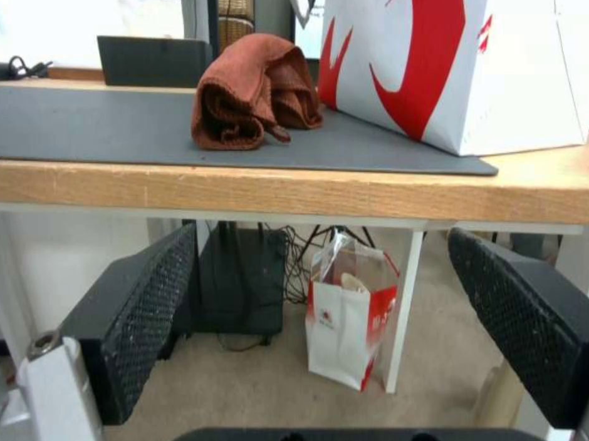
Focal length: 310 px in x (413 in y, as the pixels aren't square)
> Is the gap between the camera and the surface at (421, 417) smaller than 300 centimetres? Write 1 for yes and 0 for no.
1
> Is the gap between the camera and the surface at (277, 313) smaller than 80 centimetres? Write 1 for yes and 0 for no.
0
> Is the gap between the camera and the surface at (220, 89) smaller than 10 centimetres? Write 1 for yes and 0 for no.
0
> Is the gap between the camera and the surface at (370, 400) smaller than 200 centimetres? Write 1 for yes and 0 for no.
1
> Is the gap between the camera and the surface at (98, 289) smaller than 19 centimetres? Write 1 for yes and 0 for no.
1
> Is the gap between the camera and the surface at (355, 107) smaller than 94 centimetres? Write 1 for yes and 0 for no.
1
